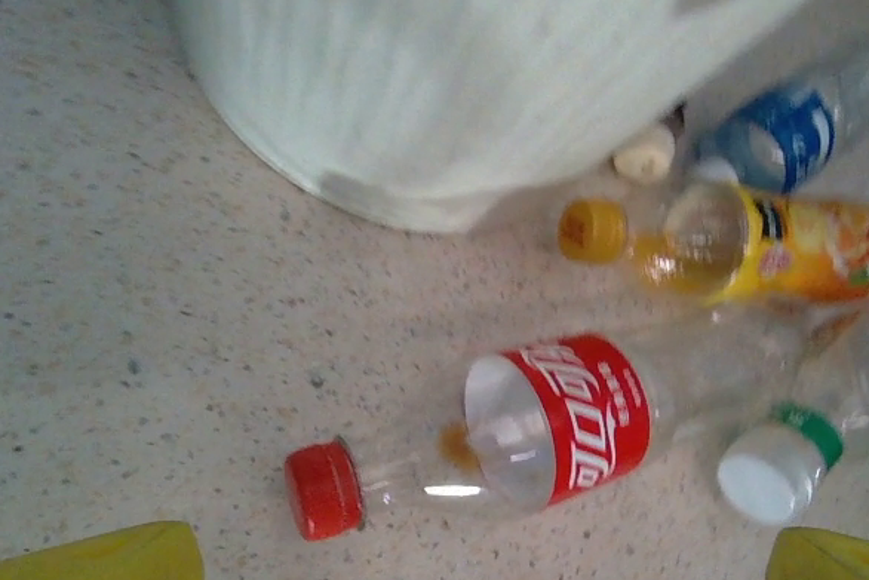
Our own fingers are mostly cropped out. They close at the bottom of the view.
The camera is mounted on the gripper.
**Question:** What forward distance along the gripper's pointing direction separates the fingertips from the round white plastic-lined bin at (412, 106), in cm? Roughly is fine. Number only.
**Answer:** 13

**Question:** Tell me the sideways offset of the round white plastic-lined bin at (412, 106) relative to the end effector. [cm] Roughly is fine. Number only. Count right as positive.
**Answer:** -2

